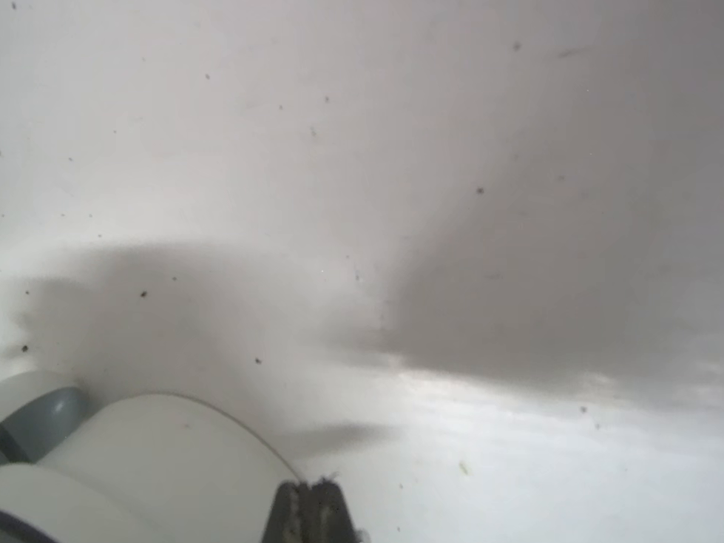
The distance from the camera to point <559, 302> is 4.0 in.
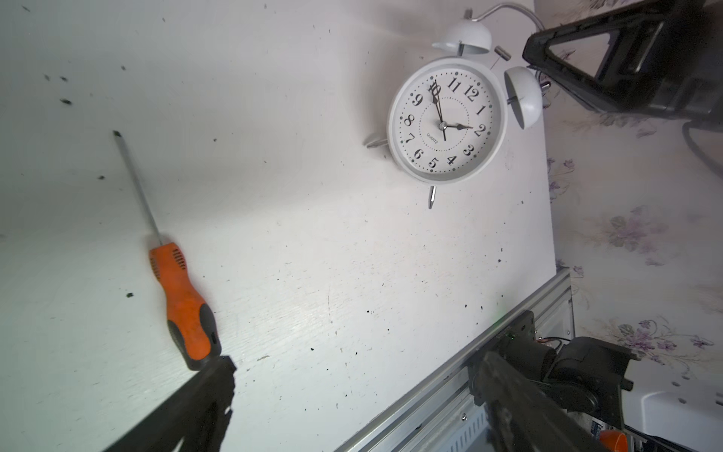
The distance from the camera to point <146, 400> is 6.8 in.
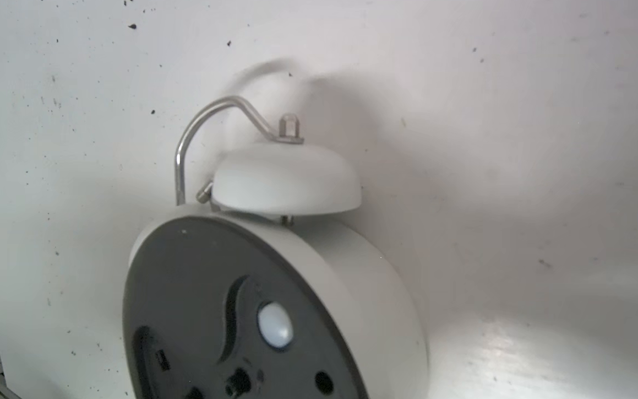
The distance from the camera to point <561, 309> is 4.0 in.
